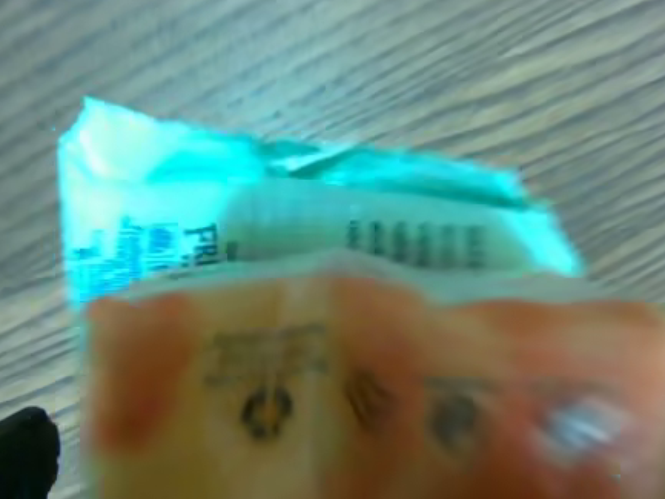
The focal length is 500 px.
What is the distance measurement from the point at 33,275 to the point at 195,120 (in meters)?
0.08

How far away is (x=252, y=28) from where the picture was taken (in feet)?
0.57

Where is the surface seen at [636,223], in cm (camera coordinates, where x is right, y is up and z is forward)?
(11.1, 0.9, 18.2)

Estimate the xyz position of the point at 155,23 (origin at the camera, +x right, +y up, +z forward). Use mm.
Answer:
(-60, 77, 171)

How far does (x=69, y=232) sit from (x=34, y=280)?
2.0 cm

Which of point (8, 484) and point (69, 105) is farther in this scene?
point (69, 105)

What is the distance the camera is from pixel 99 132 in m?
0.17

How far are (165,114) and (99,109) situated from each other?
0.02 m

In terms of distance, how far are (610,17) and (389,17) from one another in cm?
8.1

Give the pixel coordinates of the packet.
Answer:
[312, 244]

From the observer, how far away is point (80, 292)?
16.7 cm

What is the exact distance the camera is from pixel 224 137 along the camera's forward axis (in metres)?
0.17

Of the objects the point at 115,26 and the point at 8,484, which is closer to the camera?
the point at 8,484

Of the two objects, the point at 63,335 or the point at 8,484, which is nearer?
the point at 8,484

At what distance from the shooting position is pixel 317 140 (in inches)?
6.86

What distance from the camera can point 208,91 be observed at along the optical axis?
17.2 centimetres

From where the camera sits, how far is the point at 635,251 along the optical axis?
18.2 cm

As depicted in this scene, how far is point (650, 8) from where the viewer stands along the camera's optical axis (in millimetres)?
183
